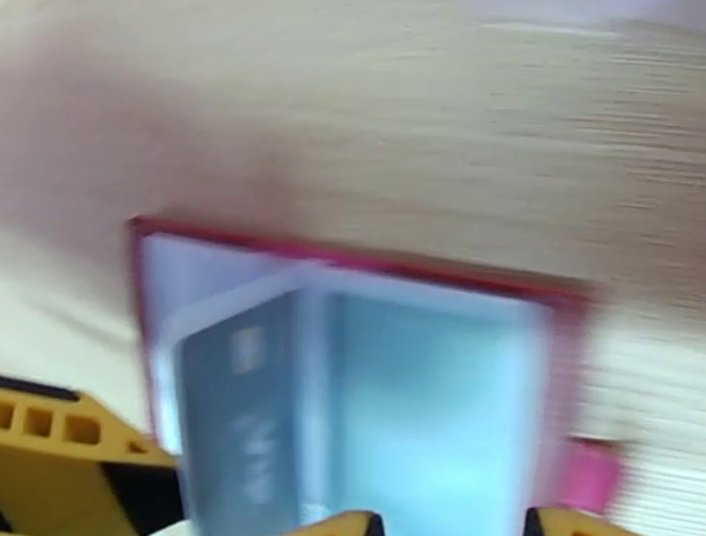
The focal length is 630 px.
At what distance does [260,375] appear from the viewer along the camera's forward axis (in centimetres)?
16.5

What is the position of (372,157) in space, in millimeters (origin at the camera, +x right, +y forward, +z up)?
(5, 168, 30)

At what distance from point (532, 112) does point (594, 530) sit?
101 millimetres

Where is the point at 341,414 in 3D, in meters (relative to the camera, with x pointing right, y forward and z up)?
(-0.004, 0.180, -0.043)

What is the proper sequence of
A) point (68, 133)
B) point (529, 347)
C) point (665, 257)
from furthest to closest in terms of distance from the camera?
point (68, 133) → point (529, 347) → point (665, 257)

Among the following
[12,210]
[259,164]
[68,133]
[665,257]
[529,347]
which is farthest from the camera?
[12,210]

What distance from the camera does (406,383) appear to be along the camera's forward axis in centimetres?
16.7

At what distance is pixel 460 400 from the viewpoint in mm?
161

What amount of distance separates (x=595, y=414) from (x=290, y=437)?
0.09 m

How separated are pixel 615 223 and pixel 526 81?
0.04 m

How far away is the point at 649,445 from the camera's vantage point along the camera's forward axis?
5.69 inches

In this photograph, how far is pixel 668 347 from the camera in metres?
0.14

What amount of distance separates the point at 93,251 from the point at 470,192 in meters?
0.16

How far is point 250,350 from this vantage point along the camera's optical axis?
0.16 meters

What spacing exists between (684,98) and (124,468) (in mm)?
156

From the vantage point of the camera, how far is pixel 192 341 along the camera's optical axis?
141 mm

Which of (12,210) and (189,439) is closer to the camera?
(189,439)

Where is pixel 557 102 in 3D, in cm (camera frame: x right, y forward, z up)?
(4.8, 14.0, 3.9)

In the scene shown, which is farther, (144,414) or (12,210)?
(12,210)

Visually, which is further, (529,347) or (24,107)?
(24,107)

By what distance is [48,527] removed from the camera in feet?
0.45

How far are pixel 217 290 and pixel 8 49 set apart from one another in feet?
0.60

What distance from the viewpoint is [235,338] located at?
0.508 ft
